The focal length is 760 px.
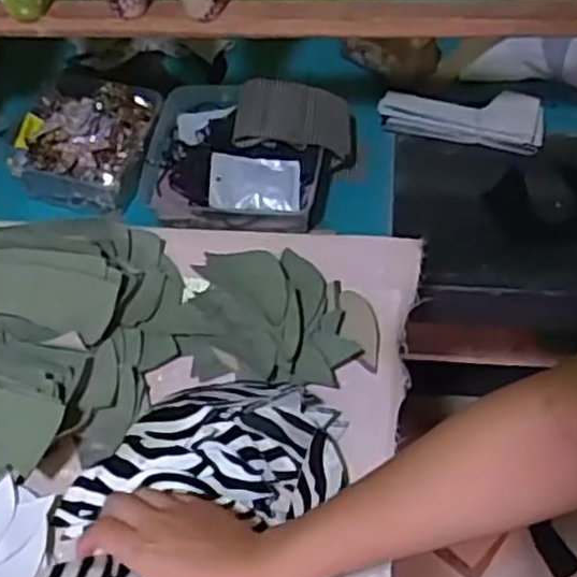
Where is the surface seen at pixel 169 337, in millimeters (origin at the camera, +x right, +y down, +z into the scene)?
(-103, 43, 652)

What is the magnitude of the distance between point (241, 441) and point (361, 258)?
206mm

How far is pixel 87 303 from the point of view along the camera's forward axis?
626 mm

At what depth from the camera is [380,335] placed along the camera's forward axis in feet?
2.114

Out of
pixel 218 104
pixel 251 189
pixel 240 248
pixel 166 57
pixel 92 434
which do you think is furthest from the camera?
pixel 166 57

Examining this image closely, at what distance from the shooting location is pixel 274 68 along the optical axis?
106.7 cm

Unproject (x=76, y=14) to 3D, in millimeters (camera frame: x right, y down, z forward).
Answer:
(-204, -264, 740)

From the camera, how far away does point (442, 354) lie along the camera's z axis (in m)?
1.219

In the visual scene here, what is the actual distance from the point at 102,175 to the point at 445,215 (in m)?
0.411

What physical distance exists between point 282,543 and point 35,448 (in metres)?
0.221

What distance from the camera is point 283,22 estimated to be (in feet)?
2.323

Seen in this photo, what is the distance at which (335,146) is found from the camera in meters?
0.865

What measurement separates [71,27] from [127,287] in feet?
0.909

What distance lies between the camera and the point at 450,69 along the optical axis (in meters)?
1.004

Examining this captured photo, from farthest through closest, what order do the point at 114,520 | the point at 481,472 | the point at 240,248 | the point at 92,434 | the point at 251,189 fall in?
the point at 251,189 > the point at 240,248 > the point at 92,434 > the point at 114,520 > the point at 481,472

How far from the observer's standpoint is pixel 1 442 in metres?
0.572

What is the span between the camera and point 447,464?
41.8cm

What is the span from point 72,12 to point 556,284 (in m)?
0.562

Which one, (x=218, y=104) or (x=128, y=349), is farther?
(x=218, y=104)

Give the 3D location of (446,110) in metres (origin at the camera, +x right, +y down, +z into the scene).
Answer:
(0.190, -0.214, 0.923)

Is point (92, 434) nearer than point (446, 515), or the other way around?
point (446, 515)

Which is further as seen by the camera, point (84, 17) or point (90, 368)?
point (84, 17)

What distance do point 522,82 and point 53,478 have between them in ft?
2.541
